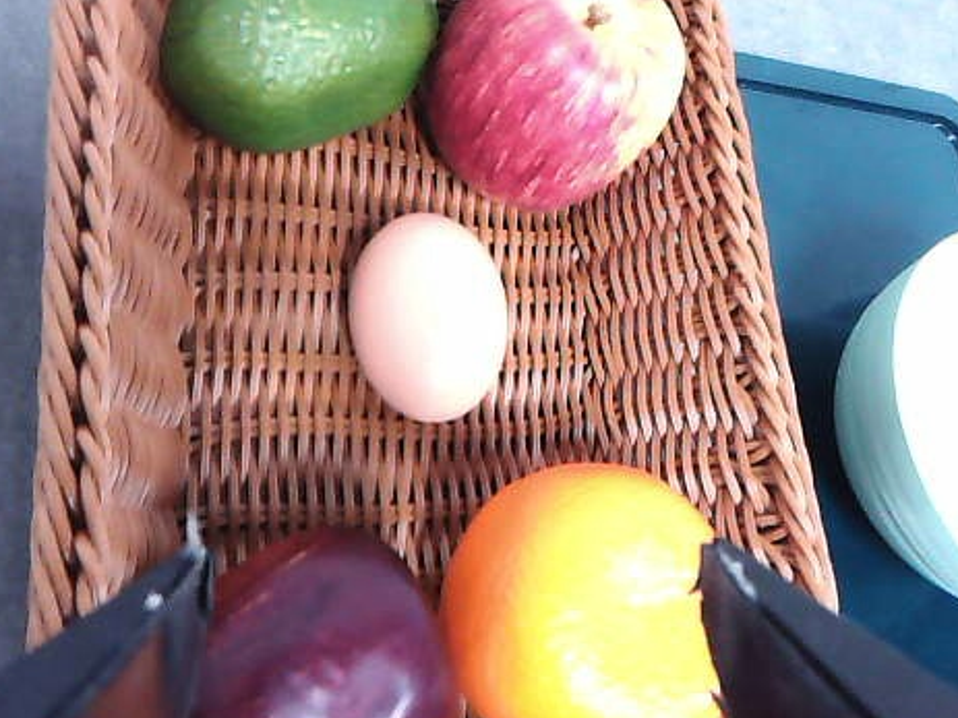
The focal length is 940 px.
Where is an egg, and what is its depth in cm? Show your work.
Pixel: (429, 317)
Endpoints: (428, 214), (428, 423)
Apparent size = 423 - 214 = 209 px
True size ≈ 5.9 cm
Depth = focal length × true size / apparent size = 940 × 5.9 / 209 = 26.5 cm
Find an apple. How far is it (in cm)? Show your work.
Pixel: (557, 69)
Endpoints: (451, 11), (650, 144)
Apparent size = √((650 - 451)² + (144 - 11)²) = 239 px
True size ≈ 6.9 cm
Depth = focal length × true size / apparent size = 940 × 6.9 / 239 = 27.1 cm
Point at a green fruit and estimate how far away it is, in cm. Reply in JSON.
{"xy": [298, 36], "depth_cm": 24.0}
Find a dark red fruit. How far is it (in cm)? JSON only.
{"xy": [319, 683], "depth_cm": 18.9}
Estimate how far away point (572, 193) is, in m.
0.28
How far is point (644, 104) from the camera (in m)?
0.27
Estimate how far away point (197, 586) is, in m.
0.12
